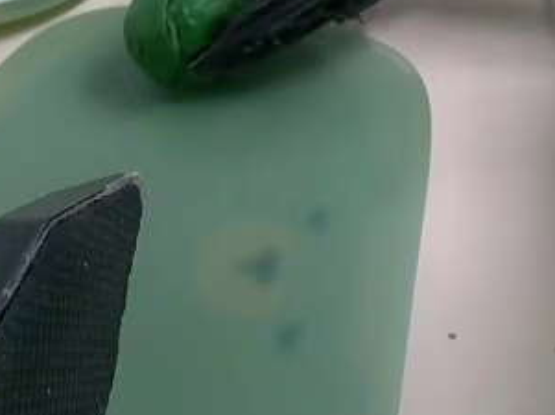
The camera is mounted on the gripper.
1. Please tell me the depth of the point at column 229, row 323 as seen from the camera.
approximately 25.8 centimeters
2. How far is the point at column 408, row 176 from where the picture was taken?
approximately 30.2 centimeters
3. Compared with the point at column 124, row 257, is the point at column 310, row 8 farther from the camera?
yep
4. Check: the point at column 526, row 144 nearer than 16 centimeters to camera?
nope
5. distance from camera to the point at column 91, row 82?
approximately 34.4 centimeters
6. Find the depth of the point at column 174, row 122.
approximately 32.3 centimeters
